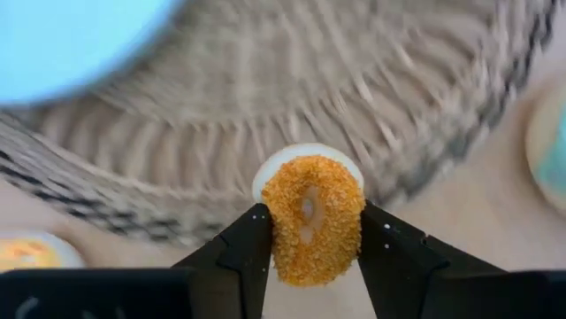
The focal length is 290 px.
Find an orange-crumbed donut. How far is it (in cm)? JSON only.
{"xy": [311, 262], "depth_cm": 9.2}
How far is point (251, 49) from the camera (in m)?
0.15
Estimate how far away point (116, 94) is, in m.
0.14
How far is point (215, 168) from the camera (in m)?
0.14
